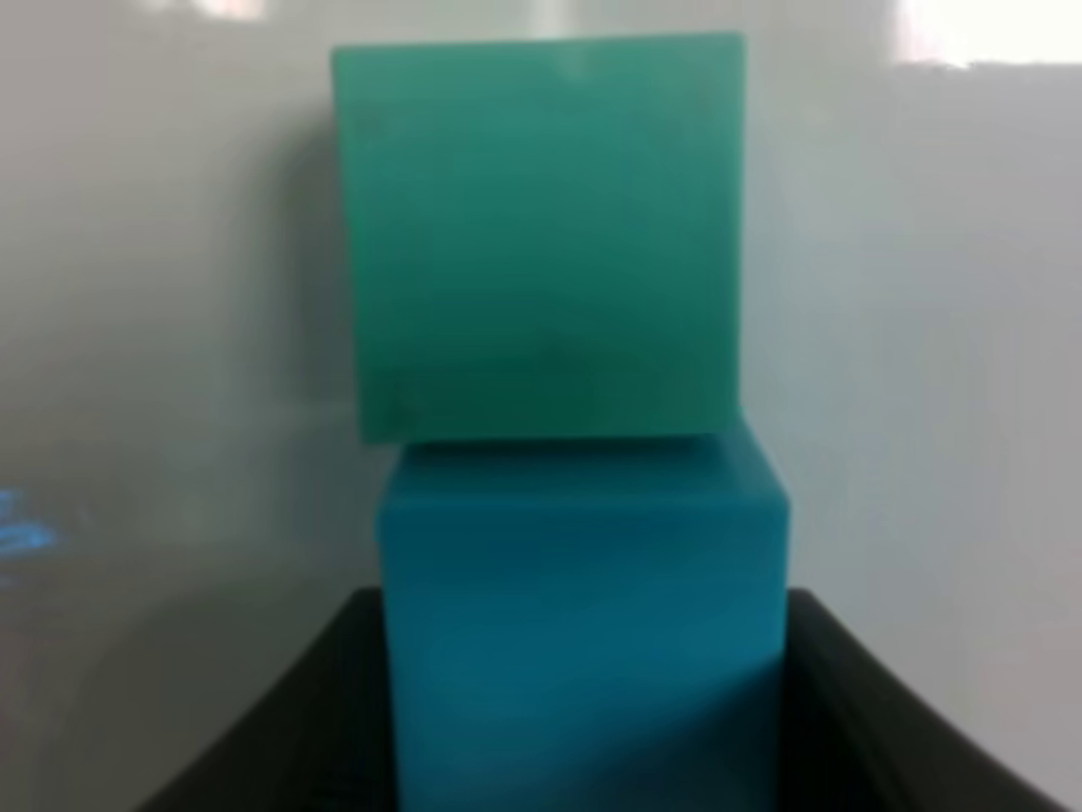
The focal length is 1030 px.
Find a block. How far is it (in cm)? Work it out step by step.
Pixel: (584, 592)
Endpoints: (387, 619), (783, 619)
Span in pixels = 783 - 387 = 396 px
Actual span ≈ 4.0 cm
Depth = focal length · actual span / span in pixels = 1030 · 4.0 / 396 = 10.4 cm
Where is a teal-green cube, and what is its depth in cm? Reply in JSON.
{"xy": [543, 190], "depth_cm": 10.3}
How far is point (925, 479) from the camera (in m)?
0.149
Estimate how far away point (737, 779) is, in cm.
10.9
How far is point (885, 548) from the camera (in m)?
0.151
